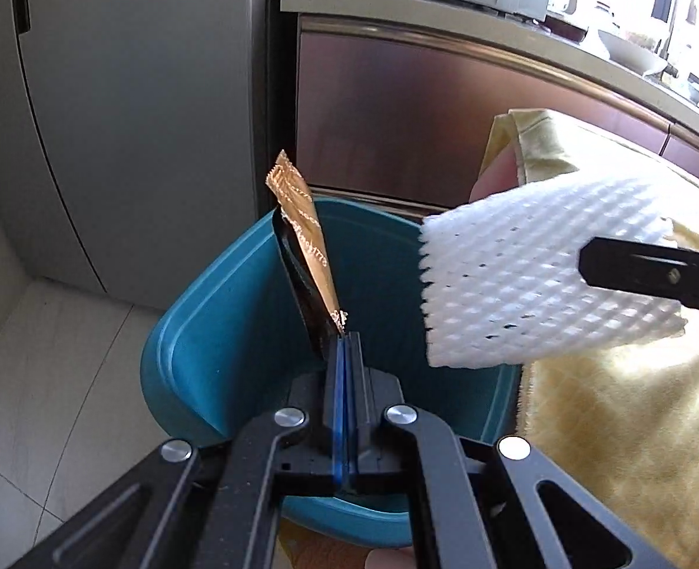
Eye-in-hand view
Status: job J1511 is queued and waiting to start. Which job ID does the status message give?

The job ID is J1511.

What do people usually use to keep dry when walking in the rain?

An umbrella or raincoat

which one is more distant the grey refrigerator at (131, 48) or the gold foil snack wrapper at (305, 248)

the grey refrigerator

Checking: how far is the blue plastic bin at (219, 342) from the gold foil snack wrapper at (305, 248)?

0.144 meters

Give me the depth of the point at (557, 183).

0.132 meters

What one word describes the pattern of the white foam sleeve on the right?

Mesh

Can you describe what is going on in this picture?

A black gripper holds a gold and dark wrapper over a teal bin in a kitchen, while a piece of white foam netting is held up on the right.

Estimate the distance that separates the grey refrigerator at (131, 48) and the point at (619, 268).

0.633 meters

